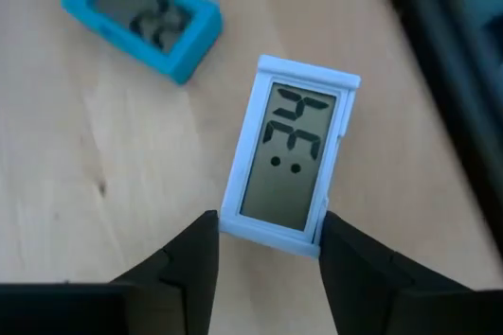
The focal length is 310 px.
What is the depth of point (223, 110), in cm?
13.3
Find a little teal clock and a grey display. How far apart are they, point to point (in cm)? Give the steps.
Little teal clock: pixel (164, 29), depth ≈ 12.7 cm
Grey display: pixel (298, 111), depth ≈ 10.3 cm
Offset in the image plane ≈ 6.4 cm
Depth offset = 12.7 - 10.3 = 2.4 cm
Straight-line distance = √(offset in the image plane² + depth offset²) = √(6.4² + 2.4²) = 6.8 cm
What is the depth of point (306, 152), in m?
0.102
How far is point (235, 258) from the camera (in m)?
0.125
